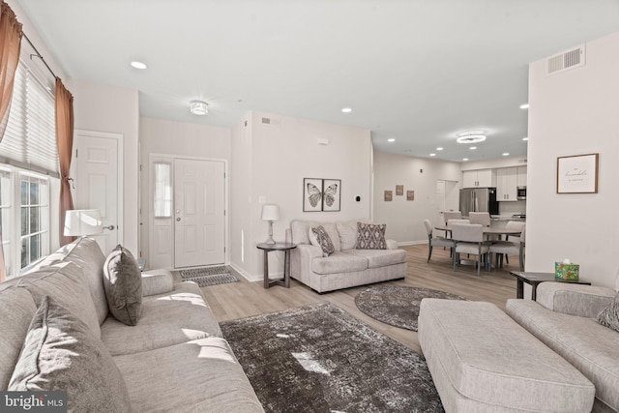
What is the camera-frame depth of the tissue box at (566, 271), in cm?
249.6
